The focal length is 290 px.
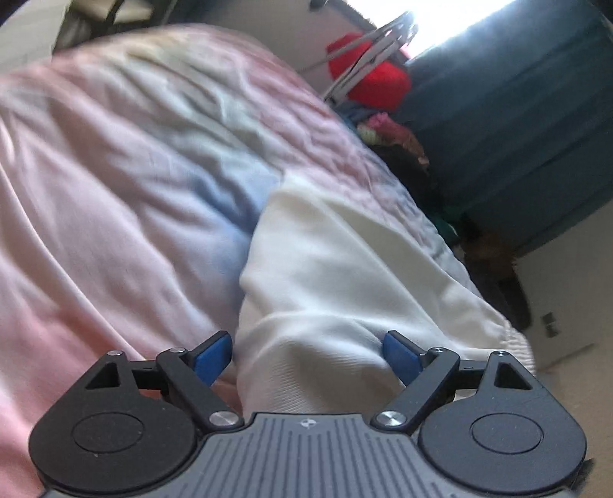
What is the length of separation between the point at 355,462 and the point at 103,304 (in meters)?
0.151

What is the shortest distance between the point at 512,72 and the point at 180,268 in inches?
70.62

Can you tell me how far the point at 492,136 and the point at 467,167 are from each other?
25.9 cm

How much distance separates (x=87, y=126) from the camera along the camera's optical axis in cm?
15.1

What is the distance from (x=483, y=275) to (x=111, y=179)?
142.5 centimetres

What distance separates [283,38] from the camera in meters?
1.154

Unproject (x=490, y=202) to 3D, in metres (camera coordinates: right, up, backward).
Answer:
(1.204, 0.414, -1.557)

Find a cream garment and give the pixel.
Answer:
(345, 249)

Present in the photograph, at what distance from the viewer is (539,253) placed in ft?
4.839

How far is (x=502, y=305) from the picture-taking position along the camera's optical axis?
4.061 feet

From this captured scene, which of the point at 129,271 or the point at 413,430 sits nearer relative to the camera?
the point at 413,430

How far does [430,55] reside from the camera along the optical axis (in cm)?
105.1

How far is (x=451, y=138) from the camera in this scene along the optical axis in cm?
134.6

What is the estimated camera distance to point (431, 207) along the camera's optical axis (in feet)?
4.208

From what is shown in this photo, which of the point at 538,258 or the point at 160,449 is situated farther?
the point at 538,258

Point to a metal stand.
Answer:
(384, 48)

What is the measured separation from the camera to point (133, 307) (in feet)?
0.461

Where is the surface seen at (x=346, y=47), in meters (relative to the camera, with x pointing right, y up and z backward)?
(0.135, 0.765, -0.775)
